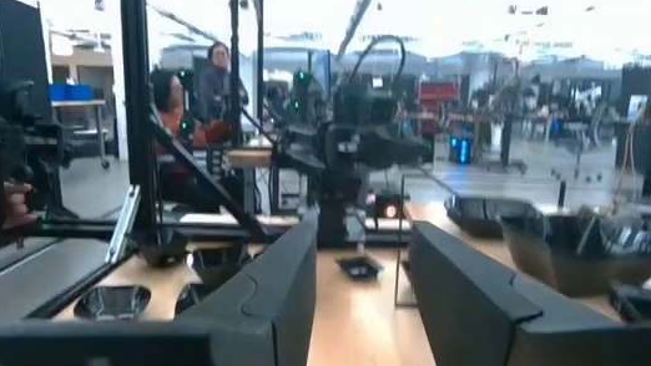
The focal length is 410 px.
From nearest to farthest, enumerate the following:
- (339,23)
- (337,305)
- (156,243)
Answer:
(337,305) < (156,243) < (339,23)

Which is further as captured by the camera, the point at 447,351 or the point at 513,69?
the point at 513,69

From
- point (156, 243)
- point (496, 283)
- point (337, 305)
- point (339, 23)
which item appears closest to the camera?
point (496, 283)

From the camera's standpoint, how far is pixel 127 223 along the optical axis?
32.00 inches

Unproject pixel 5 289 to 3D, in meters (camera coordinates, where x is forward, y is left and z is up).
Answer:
(2.651, 2.115, -0.705)

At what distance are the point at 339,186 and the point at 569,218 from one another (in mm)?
440

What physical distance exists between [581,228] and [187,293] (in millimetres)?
447

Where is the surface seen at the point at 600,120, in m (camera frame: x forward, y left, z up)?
(4.589, -3.135, 0.718)

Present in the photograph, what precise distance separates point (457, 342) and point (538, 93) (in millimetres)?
5593

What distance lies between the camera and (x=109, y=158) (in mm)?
5373

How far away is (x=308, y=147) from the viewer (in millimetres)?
881

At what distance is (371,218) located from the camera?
85.6 cm

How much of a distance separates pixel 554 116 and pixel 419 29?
1933 mm

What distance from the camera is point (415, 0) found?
4.758 m

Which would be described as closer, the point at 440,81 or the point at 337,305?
the point at 337,305

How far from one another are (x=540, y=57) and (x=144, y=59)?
5.195 metres

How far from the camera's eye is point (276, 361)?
6.4cm

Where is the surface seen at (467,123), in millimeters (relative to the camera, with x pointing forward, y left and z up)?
(5073, -1774, 743)

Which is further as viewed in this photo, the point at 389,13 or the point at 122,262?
the point at 389,13

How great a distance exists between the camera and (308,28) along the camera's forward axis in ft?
15.132

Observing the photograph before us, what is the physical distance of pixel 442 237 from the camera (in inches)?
3.75

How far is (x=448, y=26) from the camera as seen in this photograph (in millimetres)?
4828

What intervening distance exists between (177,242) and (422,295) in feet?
2.378
